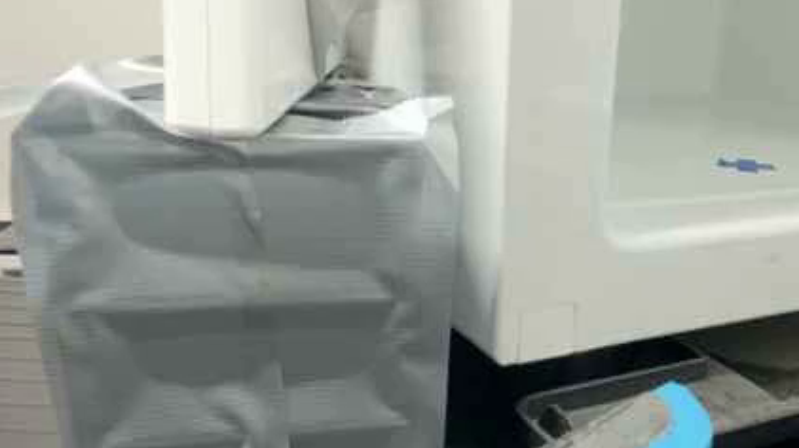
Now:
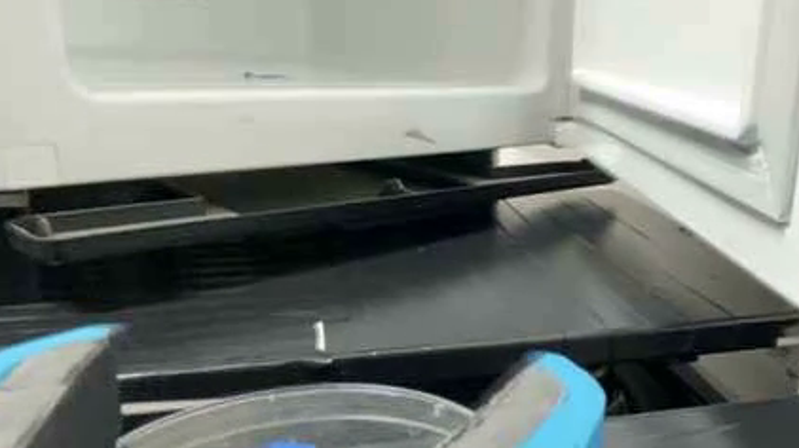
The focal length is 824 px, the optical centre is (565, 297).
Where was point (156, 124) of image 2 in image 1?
[680, 271]
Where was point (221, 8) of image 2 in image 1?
[627, 50]
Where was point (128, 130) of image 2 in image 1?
[650, 280]
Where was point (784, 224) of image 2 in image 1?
out of view
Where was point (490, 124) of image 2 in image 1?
out of view
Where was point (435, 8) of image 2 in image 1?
out of view
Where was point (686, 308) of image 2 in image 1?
out of view
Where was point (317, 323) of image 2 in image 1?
out of view
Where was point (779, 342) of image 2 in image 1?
out of view
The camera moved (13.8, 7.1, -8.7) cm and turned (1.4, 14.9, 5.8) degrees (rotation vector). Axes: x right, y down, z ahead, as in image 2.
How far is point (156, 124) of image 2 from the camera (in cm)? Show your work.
In image 1: (680, 271)
Lens distortion: small
Without the rotation = (680, 271) rotated by (-1.4, -14.9, -5.8) degrees = (463, 291)
Shift in x = 463 - 156 = 307 px
Pixels from centre = 463 - 565 = -102 px
Depth = (focal length * move right - pixels from centre * move ahead) / shift = (824 * 13.8 - (-102) * (-8.7)) / 307 = (11371.2 - 887.4) / 307 = 10483.8 / 307 = 34.1 cm
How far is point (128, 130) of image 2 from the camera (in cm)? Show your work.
In image 1: (650, 280)
Lens distortion: small
Without the rotation = (650, 280) rotated by (-1.4, -14.9, -5.8) degrees = (434, 303)
Shift in x = 434 - 128 = 306 px
Pixels from centre = 434 - 565 = -131 px
Depth = (focal length * move right - pixels from centre * move ahead) / shift = (824 * 13.8 - (-131) * (-8.7)) / 306 = (11371.2 - 1139.7) / 306 = 10231.5 / 306 = 33.4 cm
